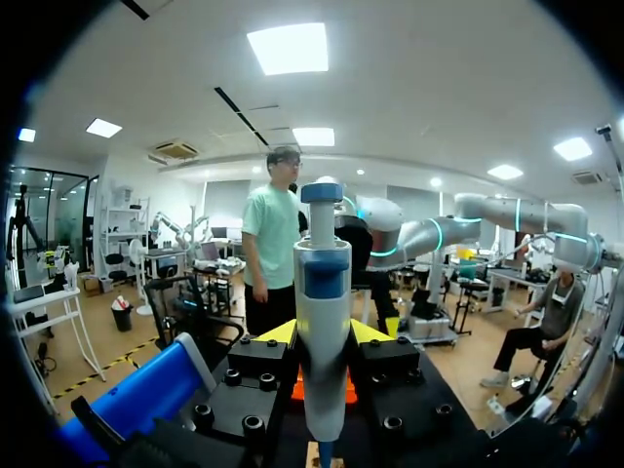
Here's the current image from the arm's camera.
How far is the spot at x=174, y=294 from where the picture was taken? Give it in cm. Return JSON.
Answer: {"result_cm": 228}
How far is the spot at x=296, y=88 from where the picture was taken? Give it in cm. Return JSON.
Answer: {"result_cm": 169}
How far is the spot at x=424, y=185 from where the picture was taken? Give it in cm. Return JSON.
Answer: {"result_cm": 472}
How far is the spot at x=202, y=200 from where the picture was taken? Give it in cm. Return JSON.
Answer: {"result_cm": 553}
How far is the spot at x=166, y=212 from where the picture was taken? Give it in cm. Return JSON.
Answer: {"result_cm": 417}
How far is the spot at x=218, y=130 from where the picture was taken? Give it in cm. Return JSON.
Answer: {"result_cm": 250}
Give me the depth of the spot at x=488, y=279. Give it in cm. Return JSON.
Answer: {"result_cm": 280}
